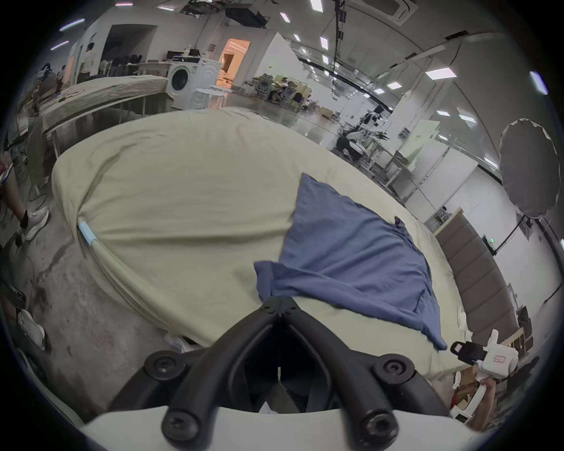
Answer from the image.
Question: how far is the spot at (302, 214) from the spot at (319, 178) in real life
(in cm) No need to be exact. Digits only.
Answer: 27

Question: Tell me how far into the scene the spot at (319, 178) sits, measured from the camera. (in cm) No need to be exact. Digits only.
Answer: 58

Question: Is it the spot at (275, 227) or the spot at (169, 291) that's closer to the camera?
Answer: spot at (169, 291)

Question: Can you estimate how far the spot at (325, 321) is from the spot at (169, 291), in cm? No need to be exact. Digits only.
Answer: 22

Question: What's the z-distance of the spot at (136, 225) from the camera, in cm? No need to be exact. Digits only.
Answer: 19

